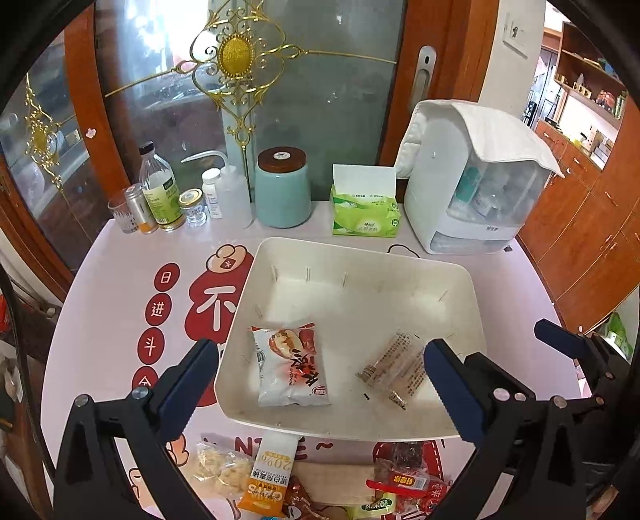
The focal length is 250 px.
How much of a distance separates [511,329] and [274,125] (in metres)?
0.598

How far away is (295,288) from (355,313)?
100 millimetres

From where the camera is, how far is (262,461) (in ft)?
0.674

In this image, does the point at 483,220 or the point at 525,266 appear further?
the point at 525,266

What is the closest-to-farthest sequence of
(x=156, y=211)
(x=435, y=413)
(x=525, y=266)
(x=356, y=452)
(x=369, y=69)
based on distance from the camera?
(x=356, y=452), (x=435, y=413), (x=369, y=69), (x=156, y=211), (x=525, y=266)

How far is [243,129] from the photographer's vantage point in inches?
15.77

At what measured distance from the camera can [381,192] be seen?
1.422 ft

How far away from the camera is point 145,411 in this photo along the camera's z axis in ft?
0.178

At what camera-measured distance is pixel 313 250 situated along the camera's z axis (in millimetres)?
339

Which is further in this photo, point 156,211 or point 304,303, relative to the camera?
point 156,211

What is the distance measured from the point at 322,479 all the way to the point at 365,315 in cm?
23.8

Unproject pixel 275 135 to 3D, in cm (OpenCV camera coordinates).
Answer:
(-8.3, -26.7, 42.5)

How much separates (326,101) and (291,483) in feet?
1.908

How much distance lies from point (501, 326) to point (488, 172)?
275mm

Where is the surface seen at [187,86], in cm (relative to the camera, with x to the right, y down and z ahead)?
(-23.6, -33.5, 30.3)

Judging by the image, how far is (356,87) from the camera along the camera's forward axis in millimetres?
356

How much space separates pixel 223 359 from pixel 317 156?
42.4cm

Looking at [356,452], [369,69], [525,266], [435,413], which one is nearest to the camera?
[356,452]

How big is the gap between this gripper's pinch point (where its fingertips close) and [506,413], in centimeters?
10.0

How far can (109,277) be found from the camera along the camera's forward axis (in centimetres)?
36.7

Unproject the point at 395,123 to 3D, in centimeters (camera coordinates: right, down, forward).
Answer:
(15.2, -29.1, 40.6)

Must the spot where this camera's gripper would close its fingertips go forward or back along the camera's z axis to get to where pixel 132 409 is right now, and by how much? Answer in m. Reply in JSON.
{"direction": "back", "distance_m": 0.078}

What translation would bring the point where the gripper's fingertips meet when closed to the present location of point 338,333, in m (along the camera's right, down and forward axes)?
(0.028, 0.052, 0.211)

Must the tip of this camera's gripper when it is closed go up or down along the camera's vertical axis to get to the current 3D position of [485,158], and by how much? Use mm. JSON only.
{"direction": "up", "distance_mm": 181}

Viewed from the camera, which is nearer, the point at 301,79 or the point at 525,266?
the point at 301,79

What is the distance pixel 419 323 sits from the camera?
35.4 centimetres

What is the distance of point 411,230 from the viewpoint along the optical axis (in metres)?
0.478
